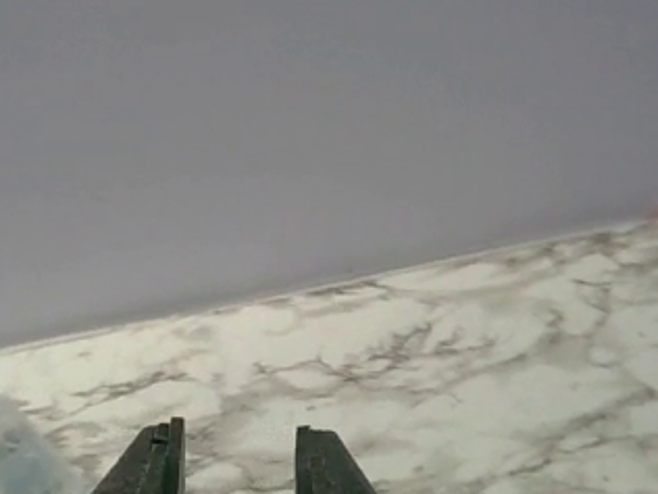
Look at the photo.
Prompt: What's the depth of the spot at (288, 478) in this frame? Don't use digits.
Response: fifty-eight centimetres

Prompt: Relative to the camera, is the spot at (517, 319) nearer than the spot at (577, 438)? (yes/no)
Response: no

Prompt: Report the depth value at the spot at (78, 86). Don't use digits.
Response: sixty-two centimetres

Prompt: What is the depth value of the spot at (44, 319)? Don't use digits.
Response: seventy-five centimetres

